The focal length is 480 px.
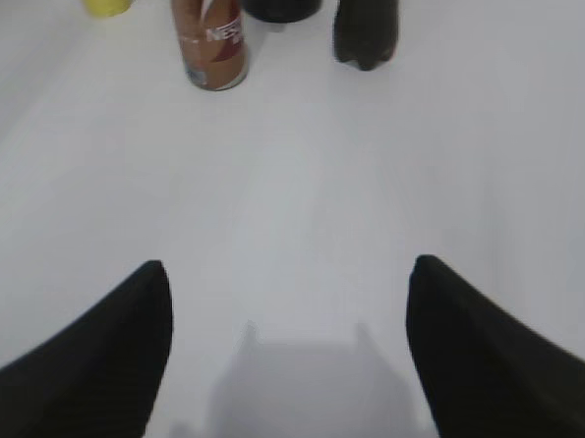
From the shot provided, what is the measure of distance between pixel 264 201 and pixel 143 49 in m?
0.186

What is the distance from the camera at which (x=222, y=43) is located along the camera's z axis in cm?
33.5

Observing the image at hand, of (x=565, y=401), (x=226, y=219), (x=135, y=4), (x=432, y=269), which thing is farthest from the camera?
(x=135, y=4)

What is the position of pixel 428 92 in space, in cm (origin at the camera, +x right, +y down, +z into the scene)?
(10.3, -9.6, 36.3)

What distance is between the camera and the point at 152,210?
0.307 metres

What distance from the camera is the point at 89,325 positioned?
9.0 cm

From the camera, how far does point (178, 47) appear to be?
39.6cm

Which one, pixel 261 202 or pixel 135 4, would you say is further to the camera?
pixel 135 4

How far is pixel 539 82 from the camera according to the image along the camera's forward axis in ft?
1.209

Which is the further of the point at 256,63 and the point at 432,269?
the point at 256,63

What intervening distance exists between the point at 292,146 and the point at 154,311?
23.9 cm

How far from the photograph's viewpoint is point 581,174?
12.65 inches

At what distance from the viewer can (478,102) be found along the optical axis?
0.357m

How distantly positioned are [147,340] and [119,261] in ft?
0.643

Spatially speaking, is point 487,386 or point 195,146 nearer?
point 487,386

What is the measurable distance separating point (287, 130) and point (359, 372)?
6.80 inches

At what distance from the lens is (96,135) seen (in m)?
0.343

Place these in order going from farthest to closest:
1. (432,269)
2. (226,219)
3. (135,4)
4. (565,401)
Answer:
(135,4), (226,219), (432,269), (565,401)

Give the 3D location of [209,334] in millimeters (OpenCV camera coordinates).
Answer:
(-44, 62, 263)

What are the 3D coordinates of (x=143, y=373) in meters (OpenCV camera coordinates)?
(-0.031, 0.032, 0.103)

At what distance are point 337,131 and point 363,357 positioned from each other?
16.0 centimetres

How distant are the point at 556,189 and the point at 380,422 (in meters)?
0.191

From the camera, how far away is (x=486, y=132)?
0.342 meters
